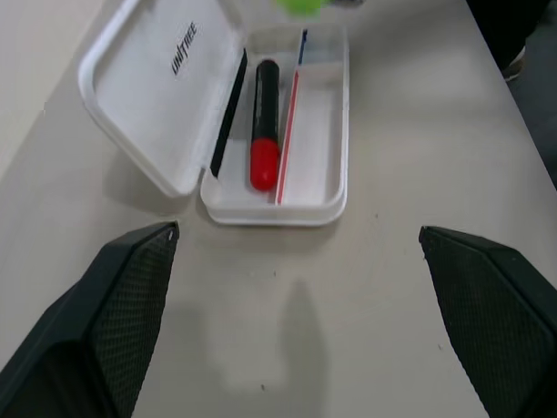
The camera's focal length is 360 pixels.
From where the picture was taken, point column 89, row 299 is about 6.1 cm away.
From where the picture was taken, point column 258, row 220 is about 20.4 cm away.
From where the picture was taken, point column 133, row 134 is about 16.7 cm away.
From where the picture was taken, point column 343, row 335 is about 16.5 cm away.
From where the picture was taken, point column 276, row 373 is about 16.1 cm away.
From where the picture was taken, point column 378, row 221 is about 19.5 cm away.
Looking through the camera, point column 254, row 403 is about 15.5 cm away.
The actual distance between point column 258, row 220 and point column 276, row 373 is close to 8.1 cm.
